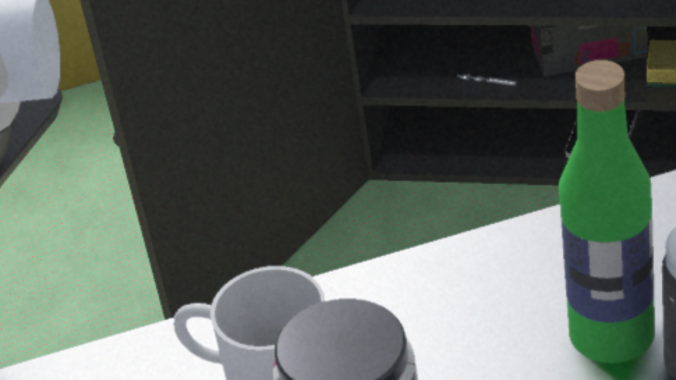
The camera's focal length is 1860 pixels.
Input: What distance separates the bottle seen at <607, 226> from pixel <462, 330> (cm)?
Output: 17
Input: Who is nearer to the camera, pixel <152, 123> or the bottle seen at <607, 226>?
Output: bottle seen at <607, 226>
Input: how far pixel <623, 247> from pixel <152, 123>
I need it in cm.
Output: 94
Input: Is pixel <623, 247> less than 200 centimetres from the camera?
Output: yes
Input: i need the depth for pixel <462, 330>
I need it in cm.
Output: 134
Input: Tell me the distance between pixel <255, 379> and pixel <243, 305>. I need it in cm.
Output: 7
